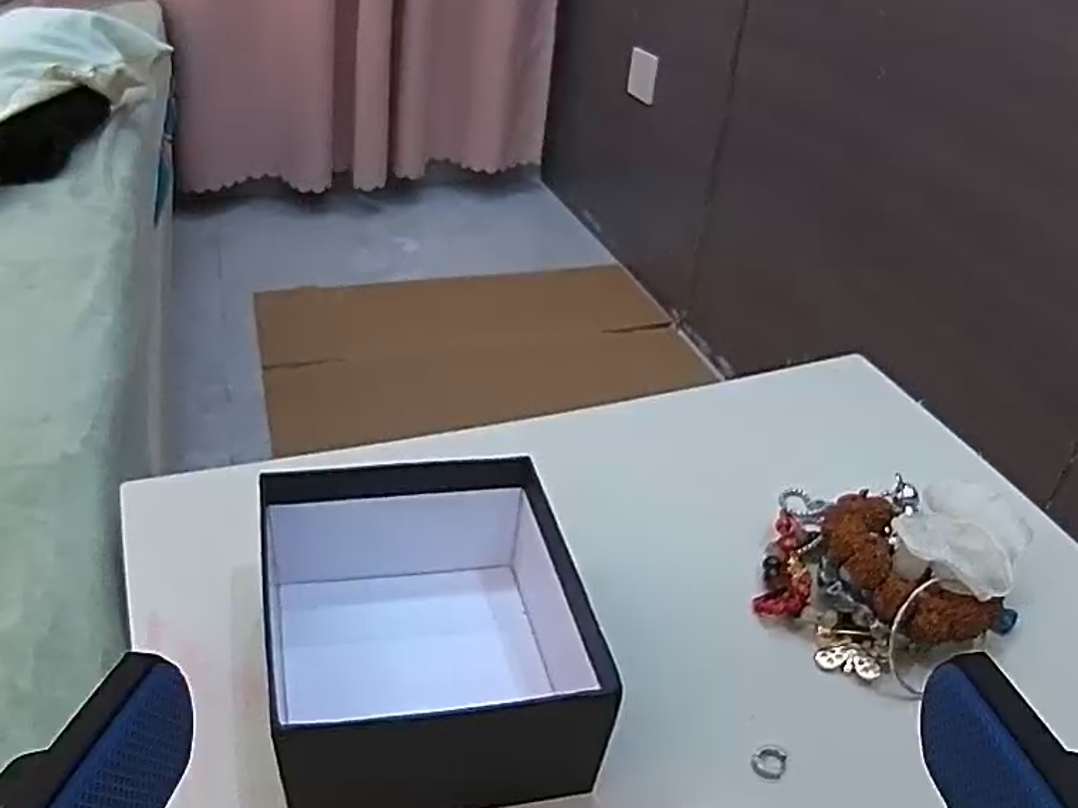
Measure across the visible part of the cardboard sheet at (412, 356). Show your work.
True size: about 66.1 cm
Endpoints: (263, 375), (669, 324)
Apparent size = sqrt((669 - 263)^2 + (375 - 324)^2) = 409 px
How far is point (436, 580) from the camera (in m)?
0.35
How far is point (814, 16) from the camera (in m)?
1.02
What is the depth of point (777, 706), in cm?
31.5
